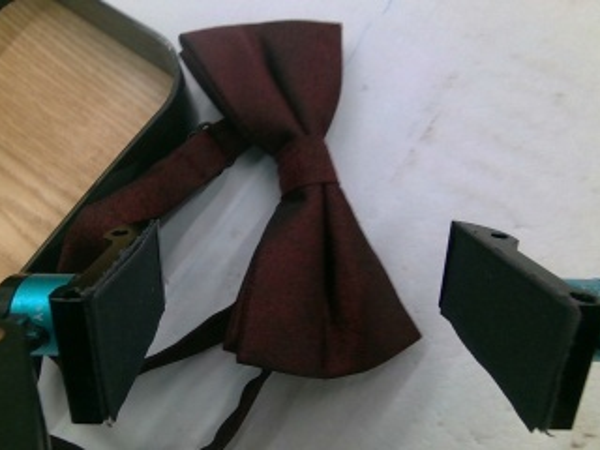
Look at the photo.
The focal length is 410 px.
| estimated depth of the spot at [584, 149] | 14.6 cm |
| extra camera distance the spot at [559, 21] compared to the tray at pixel [175, 89] | 3.8 cm |
| measured depth of the spot at [359, 195] | 14.2 cm |
| nearer the camera, the spot at [117, 404] or the spot at [47, 184] | the spot at [117, 404] |
| Euclidean the tray at pixel [175, 89]–the spot at [559, 21] | 14.1 cm |
